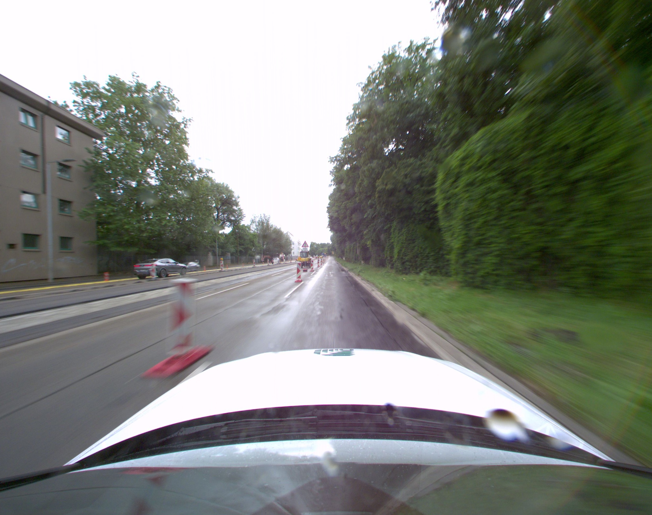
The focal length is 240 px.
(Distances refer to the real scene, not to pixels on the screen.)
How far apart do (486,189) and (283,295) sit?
8.10 metres

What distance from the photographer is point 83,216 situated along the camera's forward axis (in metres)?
25.0

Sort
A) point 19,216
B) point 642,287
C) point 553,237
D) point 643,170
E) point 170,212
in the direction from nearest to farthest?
point 643,170, point 642,287, point 553,237, point 19,216, point 170,212

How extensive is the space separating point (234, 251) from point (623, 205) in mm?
66458

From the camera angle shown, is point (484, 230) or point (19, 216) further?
point (19, 216)

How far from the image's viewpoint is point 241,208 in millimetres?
63968

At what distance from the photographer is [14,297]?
35.3ft

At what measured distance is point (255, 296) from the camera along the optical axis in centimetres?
1026

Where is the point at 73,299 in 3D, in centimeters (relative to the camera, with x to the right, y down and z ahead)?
(-1005, 168, 952)

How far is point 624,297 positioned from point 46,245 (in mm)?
37520

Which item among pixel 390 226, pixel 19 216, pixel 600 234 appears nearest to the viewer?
pixel 600 234

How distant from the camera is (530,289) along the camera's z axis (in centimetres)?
677

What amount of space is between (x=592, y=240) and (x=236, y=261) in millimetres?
74551

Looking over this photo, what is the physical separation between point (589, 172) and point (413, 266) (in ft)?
29.7

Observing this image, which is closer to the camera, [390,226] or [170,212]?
[390,226]

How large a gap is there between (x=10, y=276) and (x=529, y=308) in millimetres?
34300

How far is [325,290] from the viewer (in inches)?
452

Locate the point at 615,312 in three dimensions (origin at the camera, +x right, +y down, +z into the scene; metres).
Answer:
(5.22, 1.02, 4.46)

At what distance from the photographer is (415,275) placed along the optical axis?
12477 mm

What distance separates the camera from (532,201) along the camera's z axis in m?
6.89

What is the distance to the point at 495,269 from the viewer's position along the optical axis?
740 cm

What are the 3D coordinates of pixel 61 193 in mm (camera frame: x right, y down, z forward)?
(-26871, -6197, 24366)

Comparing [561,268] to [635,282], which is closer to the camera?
[635,282]
